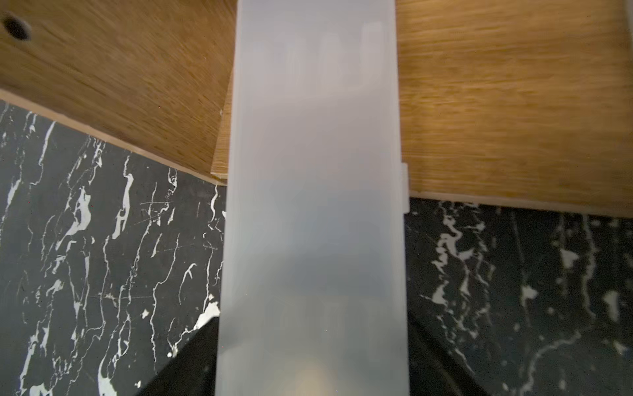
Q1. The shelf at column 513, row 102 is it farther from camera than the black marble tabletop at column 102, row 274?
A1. No

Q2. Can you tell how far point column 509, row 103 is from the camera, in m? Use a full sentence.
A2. Point column 509, row 103 is at a depth of 0.105 m.

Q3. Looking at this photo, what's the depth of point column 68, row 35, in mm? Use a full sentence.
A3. The distance from the camera to point column 68, row 35 is 78 mm.

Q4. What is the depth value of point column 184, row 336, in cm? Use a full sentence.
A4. From where the picture was taken, point column 184, row 336 is about 15.7 cm away.

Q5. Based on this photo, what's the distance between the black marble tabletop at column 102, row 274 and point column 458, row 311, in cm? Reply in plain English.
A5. Straight-line distance, the black marble tabletop at column 102, row 274 to point column 458, row 311: 26.5 cm.

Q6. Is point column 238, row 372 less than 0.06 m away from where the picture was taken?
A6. No

